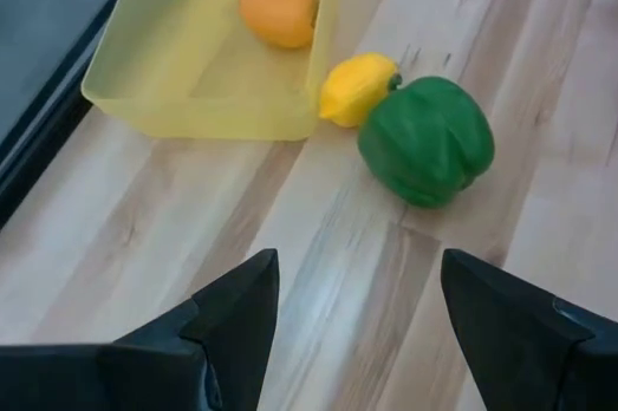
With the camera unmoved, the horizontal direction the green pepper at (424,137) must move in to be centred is left.
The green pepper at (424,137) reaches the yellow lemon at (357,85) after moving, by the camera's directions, 36 millimetres left, 48 millimetres up and 53 millimetres forward.
